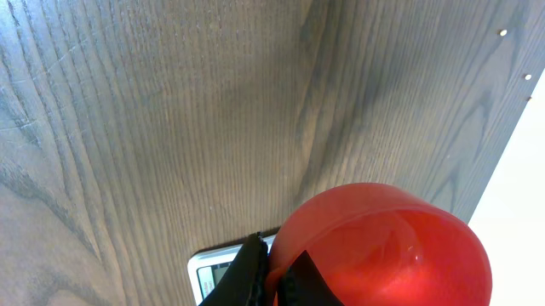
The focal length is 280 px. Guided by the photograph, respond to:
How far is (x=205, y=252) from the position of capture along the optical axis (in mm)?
264

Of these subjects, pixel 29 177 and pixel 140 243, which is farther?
pixel 140 243

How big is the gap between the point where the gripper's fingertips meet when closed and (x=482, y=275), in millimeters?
80

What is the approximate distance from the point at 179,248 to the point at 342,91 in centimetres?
20.7

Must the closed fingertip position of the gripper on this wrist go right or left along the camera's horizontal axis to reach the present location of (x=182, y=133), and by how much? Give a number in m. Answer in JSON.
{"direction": "left", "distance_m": 0.067}

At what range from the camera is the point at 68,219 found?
0.664 feet

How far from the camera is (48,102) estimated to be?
0.16 meters

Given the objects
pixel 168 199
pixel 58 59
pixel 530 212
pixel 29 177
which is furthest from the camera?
pixel 530 212

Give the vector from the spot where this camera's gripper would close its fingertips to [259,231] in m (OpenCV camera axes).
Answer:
(-0.015, 0.047, 0.191)

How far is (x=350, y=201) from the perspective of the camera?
0.281ft

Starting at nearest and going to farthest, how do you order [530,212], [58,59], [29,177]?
1. [58,59]
2. [29,177]
3. [530,212]

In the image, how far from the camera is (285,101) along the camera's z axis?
22.5 cm

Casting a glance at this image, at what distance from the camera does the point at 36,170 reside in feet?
0.58

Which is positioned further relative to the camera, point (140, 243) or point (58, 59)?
point (140, 243)

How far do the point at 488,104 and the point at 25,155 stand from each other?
0.46m

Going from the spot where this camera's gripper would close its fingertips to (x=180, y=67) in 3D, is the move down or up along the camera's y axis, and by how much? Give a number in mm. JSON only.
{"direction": "up", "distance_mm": 90}

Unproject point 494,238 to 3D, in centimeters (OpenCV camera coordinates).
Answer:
(35.9, 14.0, 44.8)

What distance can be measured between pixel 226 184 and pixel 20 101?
0.476 feet

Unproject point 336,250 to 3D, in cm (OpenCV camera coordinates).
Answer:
(2.3, 3.7, 10.5)

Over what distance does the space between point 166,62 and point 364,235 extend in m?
0.16

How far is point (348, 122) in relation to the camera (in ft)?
0.86

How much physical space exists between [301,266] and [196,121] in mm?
158

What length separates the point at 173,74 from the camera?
18.2 centimetres

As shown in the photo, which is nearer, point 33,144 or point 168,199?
point 33,144

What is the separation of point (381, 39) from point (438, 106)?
123mm

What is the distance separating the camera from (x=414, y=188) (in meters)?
0.36

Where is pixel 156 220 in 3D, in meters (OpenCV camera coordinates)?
(-0.100, 0.057, 0.232)
